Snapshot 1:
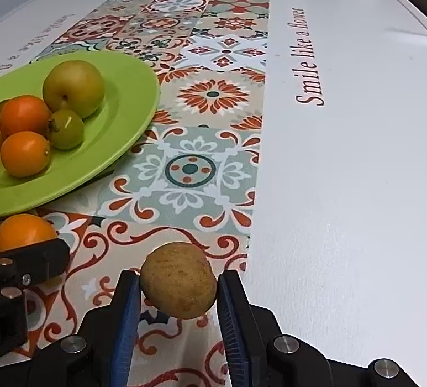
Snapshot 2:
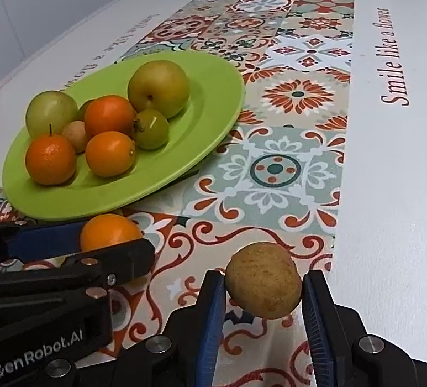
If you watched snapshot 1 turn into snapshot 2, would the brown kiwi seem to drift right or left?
right
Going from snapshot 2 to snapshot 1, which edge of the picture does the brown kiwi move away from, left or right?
right
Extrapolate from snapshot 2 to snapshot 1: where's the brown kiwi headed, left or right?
left
